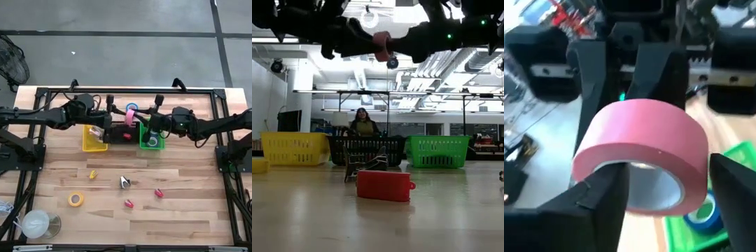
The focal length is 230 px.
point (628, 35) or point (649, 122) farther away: point (628, 35)
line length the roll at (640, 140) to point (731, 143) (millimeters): 364
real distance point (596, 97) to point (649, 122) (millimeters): 56
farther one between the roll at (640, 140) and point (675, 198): point (675, 198)
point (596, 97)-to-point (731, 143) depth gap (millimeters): 261
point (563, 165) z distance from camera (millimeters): 2854
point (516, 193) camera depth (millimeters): 3086
